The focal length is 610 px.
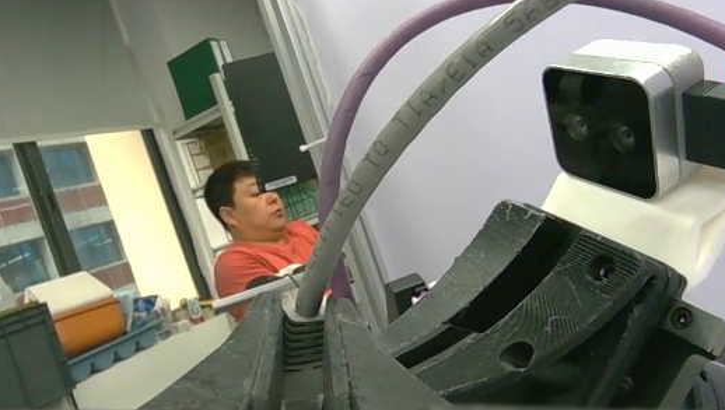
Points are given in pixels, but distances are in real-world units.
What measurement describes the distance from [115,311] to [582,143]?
233.1 centimetres

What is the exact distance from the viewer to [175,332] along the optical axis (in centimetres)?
249.8

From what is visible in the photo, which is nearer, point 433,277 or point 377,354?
point 377,354

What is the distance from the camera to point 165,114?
10.211 feet

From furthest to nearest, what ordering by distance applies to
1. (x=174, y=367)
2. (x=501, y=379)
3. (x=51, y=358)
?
(x=174, y=367) > (x=51, y=358) > (x=501, y=379)

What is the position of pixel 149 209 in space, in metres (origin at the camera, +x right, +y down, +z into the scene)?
(-1.102, 0.022, 3.066)

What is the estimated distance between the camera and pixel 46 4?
9.561 feet

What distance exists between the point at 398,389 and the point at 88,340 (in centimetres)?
233.6

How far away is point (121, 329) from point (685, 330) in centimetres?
238.3

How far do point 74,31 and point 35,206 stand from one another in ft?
3.023

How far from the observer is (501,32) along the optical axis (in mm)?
121

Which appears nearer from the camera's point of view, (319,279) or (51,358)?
(319,279)

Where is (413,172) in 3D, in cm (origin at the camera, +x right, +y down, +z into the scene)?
(5.6, -3.5, 69.3)

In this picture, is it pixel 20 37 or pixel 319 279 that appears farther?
pixel 20 37

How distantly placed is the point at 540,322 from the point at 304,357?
7.1 cm

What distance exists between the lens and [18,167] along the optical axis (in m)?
2.746

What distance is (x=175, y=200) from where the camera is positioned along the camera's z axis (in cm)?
307.7

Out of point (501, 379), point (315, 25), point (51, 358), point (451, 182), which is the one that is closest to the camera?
point (501, 379)

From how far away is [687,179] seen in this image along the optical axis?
7.69 inches

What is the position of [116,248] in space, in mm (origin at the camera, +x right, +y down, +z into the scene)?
(-1221, 216, 2930)

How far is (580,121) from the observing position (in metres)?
0.201

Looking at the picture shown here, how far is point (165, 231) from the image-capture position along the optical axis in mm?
3087

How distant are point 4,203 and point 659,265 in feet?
9.938
